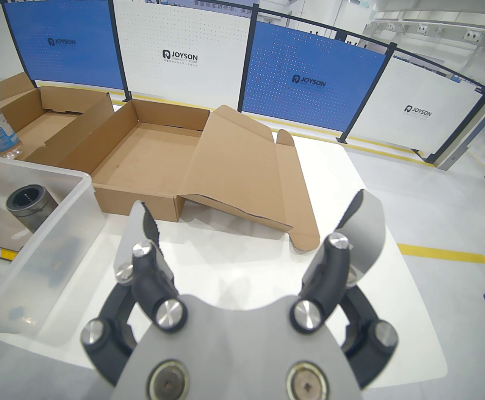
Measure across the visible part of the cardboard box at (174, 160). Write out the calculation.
Real size ≈ 47.7 cm
Endpoints: (81, 142), (305, 186)
Size in pixels = √((305 − 81)² + (186 − 142)²) = 228 px
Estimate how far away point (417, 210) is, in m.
1.645
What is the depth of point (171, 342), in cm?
5.2
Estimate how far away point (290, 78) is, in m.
2.038
